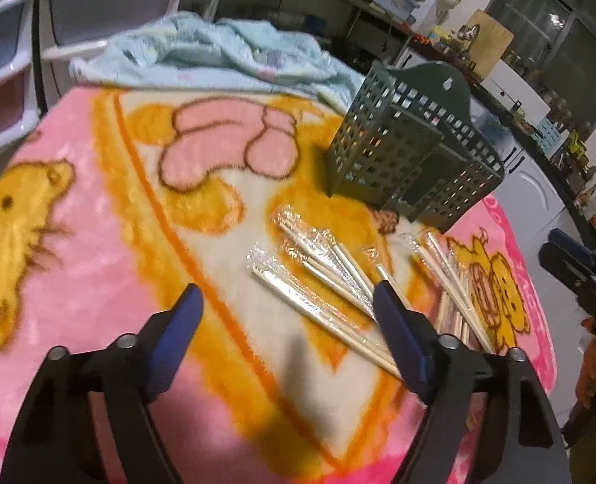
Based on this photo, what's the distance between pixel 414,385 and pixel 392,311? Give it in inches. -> Best guess: 1.2 inches.
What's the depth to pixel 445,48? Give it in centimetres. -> It's about 126.9 centimetres away.
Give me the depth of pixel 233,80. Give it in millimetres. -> Looks like 302 millimetres.
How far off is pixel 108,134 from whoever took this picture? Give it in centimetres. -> Depth: 18.5 centimetres.
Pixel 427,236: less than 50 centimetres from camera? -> yes
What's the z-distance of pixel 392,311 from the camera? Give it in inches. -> 3.7 inches from the camera.
